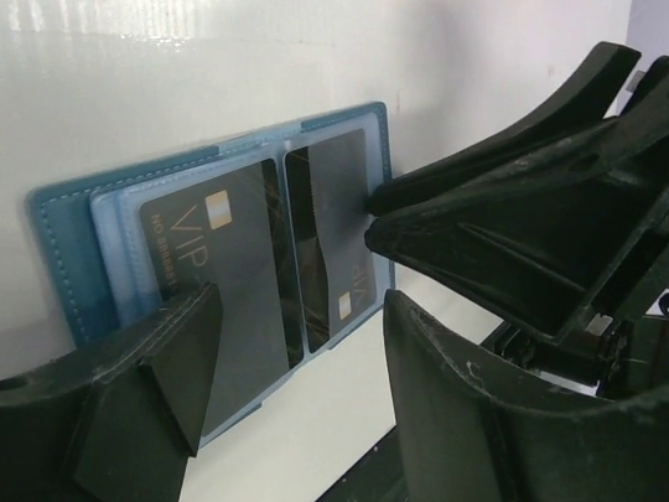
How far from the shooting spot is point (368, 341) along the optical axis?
0.846 feet

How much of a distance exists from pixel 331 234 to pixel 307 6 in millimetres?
89

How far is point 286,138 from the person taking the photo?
179 mm

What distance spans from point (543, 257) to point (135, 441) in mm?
153

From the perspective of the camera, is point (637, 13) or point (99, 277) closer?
point (99, 277)

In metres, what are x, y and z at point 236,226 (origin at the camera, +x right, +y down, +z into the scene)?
(-0.033, -0.008, 0.162)

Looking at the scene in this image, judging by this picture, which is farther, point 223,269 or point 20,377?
point 223,269

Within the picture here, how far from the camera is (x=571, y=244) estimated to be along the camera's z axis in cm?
17.9

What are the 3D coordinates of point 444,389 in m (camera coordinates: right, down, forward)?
(0.018, 0.022, 0.080)

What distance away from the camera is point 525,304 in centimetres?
18.9

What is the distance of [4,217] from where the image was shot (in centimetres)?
11.4

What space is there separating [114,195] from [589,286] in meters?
0.159

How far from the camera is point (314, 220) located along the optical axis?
0.193 meters

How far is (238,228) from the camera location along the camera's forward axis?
0.536 feet

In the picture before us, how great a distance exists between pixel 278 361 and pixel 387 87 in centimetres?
13.4

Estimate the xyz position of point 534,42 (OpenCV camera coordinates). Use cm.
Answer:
(14.9, -15.5, 36.2)

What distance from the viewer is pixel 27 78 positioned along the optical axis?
11.2cm

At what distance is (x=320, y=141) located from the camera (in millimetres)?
191

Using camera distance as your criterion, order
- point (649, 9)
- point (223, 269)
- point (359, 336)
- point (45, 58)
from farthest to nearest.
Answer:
point (649, 9) → point (359, 336) → point (223, 269) → point (45, 58)

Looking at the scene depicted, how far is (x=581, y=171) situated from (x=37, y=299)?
168 millimetres

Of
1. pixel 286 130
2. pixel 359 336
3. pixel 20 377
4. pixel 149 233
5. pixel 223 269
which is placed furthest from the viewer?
pixel 359 336

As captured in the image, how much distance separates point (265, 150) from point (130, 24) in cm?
5.8

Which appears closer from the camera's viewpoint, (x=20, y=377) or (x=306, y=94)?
(x=20, y=377)
